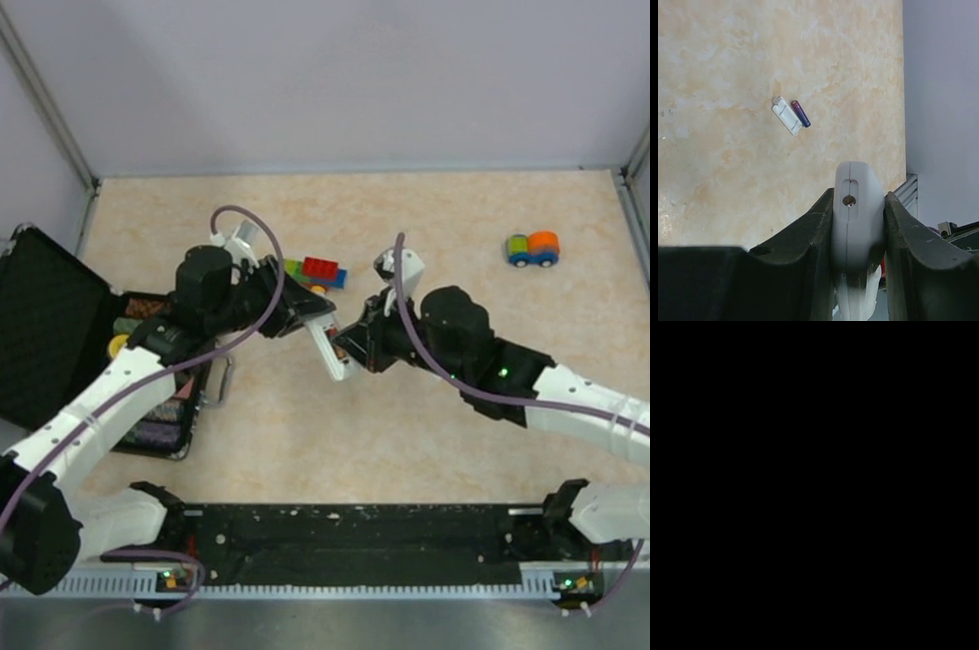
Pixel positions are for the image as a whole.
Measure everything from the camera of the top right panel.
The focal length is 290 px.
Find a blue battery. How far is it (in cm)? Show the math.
Position in the image: (800, 112)
Edges: (792, 100), (808, 127)
Span in pixels = √((808 - 792)² + (127 - 100)²) = 31 px
True span ≈ 4.6 cm
Distance from the camera = focal length × true span / span in pixels = 290 × 4.6 / 31 = 43.0 cm
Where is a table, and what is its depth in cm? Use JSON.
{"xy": [672, 100], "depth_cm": 26.9}
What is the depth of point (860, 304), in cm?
11.7
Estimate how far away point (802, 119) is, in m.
0.418
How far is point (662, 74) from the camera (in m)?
0.260
